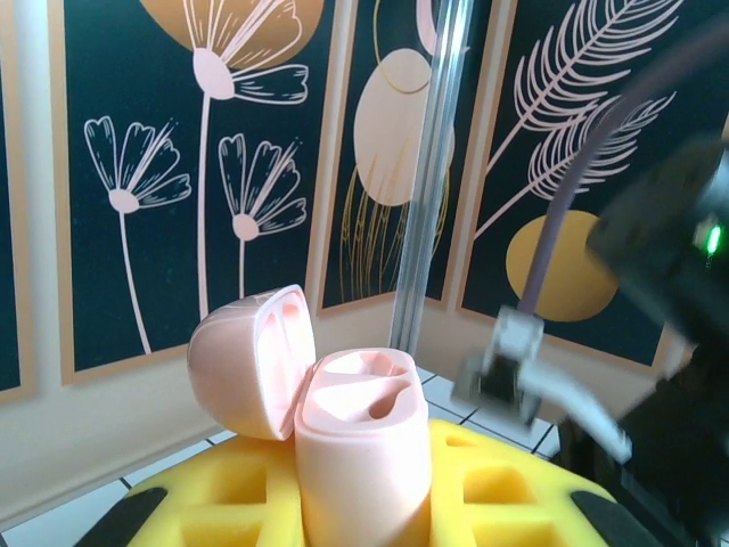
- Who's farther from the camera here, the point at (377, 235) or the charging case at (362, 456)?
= point at (377, 235)
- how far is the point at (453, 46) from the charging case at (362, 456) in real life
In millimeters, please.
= 832
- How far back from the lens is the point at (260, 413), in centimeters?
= 6.7
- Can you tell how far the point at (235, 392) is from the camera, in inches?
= 2.6
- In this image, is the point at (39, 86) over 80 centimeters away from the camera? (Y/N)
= N
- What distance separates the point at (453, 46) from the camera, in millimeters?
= 763
